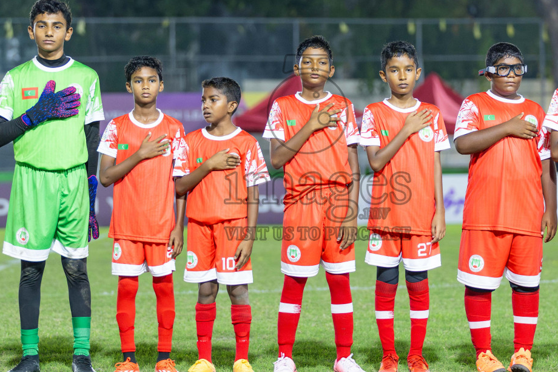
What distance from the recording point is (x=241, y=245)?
10.5 metres

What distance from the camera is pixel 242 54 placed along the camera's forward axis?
43628mm

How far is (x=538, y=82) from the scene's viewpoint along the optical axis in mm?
45764

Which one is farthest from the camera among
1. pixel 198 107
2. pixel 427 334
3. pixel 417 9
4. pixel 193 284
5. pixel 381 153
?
pixel 417 9

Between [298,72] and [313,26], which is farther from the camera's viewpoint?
[313,26]

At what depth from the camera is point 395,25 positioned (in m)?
44.7

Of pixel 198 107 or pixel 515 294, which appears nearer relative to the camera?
pixel 515 294

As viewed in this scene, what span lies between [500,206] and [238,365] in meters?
1.76

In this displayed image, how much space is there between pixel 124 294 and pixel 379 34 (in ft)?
114

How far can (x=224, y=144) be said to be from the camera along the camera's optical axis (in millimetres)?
10749

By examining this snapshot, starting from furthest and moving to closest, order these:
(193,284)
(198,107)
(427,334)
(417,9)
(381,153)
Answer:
(417,9) > (198,107) > (193,284) > (427,334) > (381,153)

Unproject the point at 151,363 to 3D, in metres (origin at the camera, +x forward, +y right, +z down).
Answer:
(11.47, -0.79, 1.11)

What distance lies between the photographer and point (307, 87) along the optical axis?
1079 cm

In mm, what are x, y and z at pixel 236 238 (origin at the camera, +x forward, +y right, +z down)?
(10501, -242, 303)

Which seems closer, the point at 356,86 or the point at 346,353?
the point at 346,353

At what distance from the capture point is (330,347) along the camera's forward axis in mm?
12584

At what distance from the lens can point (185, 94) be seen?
4043 cm

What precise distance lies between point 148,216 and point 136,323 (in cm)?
414

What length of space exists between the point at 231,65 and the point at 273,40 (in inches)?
49.1

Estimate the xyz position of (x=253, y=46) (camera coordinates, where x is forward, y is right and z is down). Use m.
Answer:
(43.71, -0.60, -3.34)

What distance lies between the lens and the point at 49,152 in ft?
34.0

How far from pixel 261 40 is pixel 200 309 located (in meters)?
33.5

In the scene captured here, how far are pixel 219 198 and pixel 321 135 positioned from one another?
0.69 m
